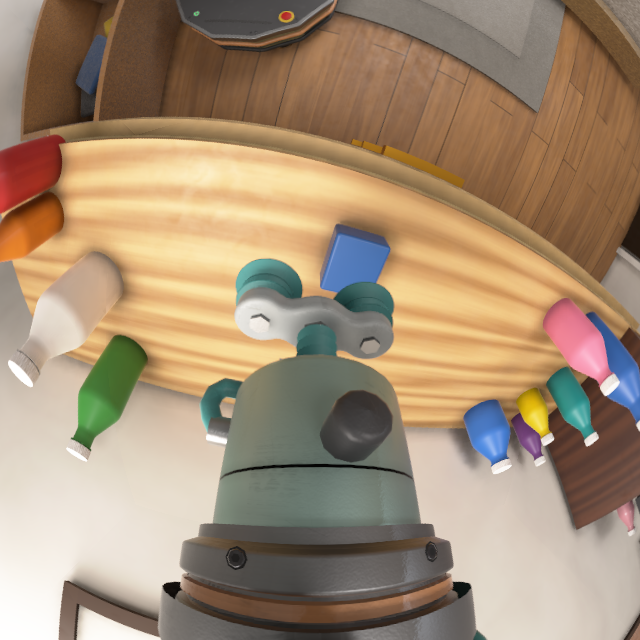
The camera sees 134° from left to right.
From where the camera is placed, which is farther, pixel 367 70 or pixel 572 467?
pixel 367 70

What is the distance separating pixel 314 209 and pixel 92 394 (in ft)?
1.333

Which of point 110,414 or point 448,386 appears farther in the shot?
point 448,386

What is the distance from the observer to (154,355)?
425 millimetres

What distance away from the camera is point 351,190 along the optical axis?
0.265 meters

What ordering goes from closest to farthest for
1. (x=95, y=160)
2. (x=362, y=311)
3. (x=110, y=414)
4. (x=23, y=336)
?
(x=362, y=311) < (x=95, y=160) < (x=110, y=414) < (x=23, y=336)

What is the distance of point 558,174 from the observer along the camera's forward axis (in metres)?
0.911

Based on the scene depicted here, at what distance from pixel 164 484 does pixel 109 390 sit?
0.588 ft

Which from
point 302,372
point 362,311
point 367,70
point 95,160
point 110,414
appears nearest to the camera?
point 302,372

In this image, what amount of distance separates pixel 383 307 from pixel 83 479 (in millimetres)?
541

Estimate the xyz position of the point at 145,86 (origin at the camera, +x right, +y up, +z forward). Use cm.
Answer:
(-66.0, 88.3, 60.6)

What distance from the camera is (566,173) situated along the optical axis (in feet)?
2.939

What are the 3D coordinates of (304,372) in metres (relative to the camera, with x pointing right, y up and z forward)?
(-0.004, -0.013, 0.064)

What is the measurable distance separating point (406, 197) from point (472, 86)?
1128mm

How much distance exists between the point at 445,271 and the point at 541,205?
1375mm

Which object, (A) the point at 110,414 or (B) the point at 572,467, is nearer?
(A) the point at 110,414

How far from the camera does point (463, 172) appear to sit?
0.996 metres

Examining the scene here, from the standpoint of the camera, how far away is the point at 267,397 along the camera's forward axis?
0.061 metres

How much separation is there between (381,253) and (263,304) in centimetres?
19.9

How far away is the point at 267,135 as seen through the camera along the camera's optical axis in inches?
12.26

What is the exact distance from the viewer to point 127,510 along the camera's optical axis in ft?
0.932

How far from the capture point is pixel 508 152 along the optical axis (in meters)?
0.899

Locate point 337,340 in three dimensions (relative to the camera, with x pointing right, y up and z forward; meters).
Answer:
(0.008, -0.009, 0.117)
